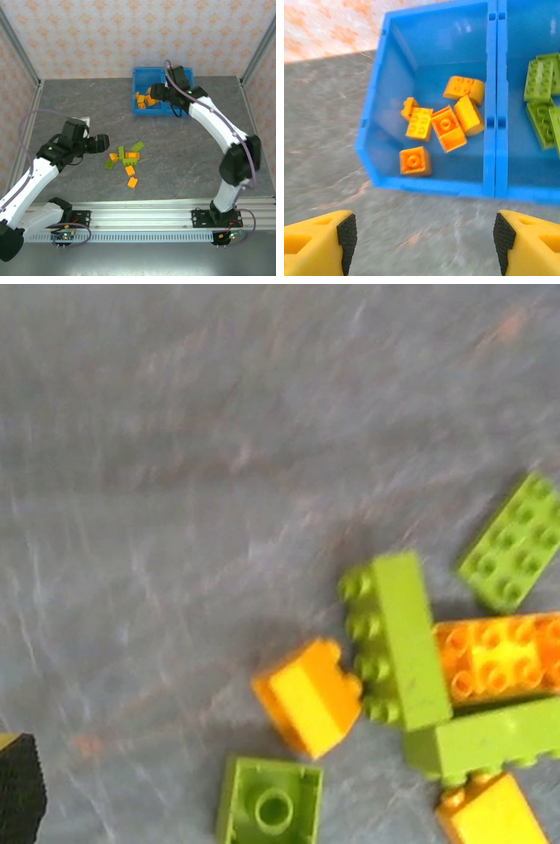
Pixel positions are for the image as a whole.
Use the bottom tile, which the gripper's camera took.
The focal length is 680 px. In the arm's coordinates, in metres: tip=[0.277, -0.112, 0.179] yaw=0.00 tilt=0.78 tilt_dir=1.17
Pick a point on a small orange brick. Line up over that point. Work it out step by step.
Small orange brick: at (307, 694)
Going straight down, the gripper lands at: (162, 721)
Error right in the image ≈ 0.045 m
Error up in the image ≈ 0.010 m
Image right, in the arm's axes = (cos(yaw), sin(yaw)) = (cos(0.00), sin(0.00)) = (1.000, 0.000)
Image up, in the arm's axes = (-sin(yaw), cos(yaw)) = (0.000, 1.000)
Move = error right × image right + error up × image up = 0.045 × (1.000, 0.000) + 0.010 × (0.000, 1.000) = (0.045, 0.010) m
Goal = tip + move = (0.277, -0.112) + (0.045, 0.010) = (0.322, -0.102) m
Length of the move = √(0.045² + 0.010²) = 0.046 m
Already lined up (within 0.02 m)? 0.046 ≥ 0.02, so no
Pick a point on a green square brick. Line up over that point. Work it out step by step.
Green square brick: at (271, 806)
Going straight down, the gripper lands at: (162, 721)
Error right in the image ≈ 0.037 m
Error up in the image ≈ -0.029 m
Image right, in the arm's axes = (cos(yaw), sin(yaw)) = (cos(0.00), sin(0.00)) = (1.000, 0.000)
Image up, in the arm's axes = (-sin(yaw), cos(yaw)) = (0.000, 1.000)
Move = error right × image right + error up × image up = 0.037 × (1.000, 0.000) + (-0.029) × (0.000, 1.000) = (0.037, -0.029) m
Goal = tip + move = (0.277, -0.112) + (0.037, -0.029) = (0.314, -0.141) m
Length of the move = √(0.037² + (-0.029)²) = 0.047 m
Already lined up (within 0.02 m)? 0.047 ≥ 0.02, so no
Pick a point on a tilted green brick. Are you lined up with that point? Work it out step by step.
Tilted green brick: at (519, 543)
Going straight down, the gripper lands at: (162, 721)
Error right in the image ≈ 0.151 m
Error up in the image ≈ 0.073 m
Image right, in the arm's axes = (cos(yaw), sin(yaw)) = (cos(0.00), sin(0.00)) = (1.000, 0.000)
Image up, in the arm's axes = (-sin(yaw), cos(yaw)) = (0.000, 1.000)
Move = error right × image right + error up × image up = 0.151 × (1.000, 0.000) + 0.073 × (0.000, 1.000) = (0.151, 0.073) m
Goal = tip + move = (0.277, -0.112) + (0.151, 0.073) = (0.428, -0.039) m
Length of the move = √(0.151² + 0.073²) = 0.168 m
Lined up (within 0.02 m)? 0.168 ≥ 0.02, so no
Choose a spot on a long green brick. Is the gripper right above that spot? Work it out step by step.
Long green brick: at (399, 639)
Going straight down, the gripper lands at: (162, 721)
Error right in the image ≈ 0.080 m
Error up in the image ≈ 0.029 m
Image right, in the arm's axes = (cos(yaw), sin(yaw)) = (cos(0.00), sin(0.00)) = (1.000, 0.000)
Image up, in the arm's axes = (-sin(yaw), cos(yaw)) = (0.000, 1.000)
Move = error right × image right + error up × image up = 0.080 × (1.000, 0.000) + 0.029 × (0.000, 1.000) = (0.080, 0.029) m
Goal = tip + move = (0.277, -0.112) + (0.080, 0.029) = (0.357, -0.083) m
Length of the move = √(0.080² + 0.029²) = 0.085 m
Lined up (within 0.02 m)? 0.085 ≥ 0.02, so no
